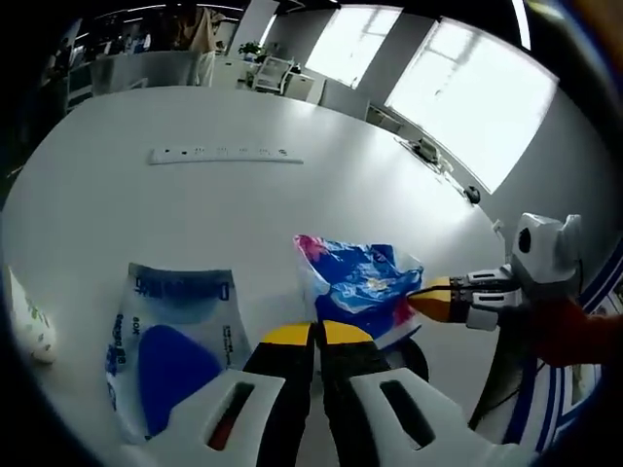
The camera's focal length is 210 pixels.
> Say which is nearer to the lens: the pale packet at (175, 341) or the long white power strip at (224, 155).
pale packet
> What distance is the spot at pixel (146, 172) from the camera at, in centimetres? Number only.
20.9
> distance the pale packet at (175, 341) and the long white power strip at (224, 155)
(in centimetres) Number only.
29.2
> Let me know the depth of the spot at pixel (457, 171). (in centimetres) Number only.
181.6
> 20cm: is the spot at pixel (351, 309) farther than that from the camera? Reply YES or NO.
NO
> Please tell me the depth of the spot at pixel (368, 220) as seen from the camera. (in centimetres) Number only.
34.8
